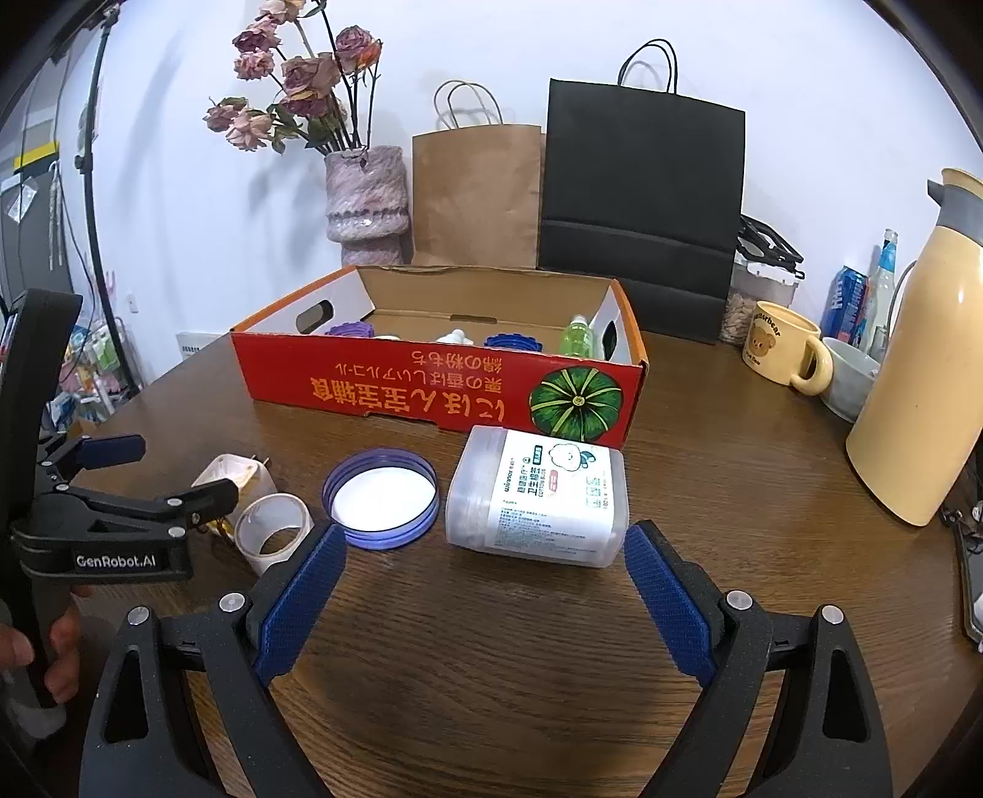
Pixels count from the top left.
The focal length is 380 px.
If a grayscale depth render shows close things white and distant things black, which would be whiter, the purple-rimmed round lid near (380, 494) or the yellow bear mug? the purple-rimmed round lid
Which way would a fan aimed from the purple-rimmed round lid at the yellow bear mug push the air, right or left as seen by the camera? right
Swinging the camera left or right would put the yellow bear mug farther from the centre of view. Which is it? left
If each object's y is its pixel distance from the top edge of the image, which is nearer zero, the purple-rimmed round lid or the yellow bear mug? the yellow bear mug
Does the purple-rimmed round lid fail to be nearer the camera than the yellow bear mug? no
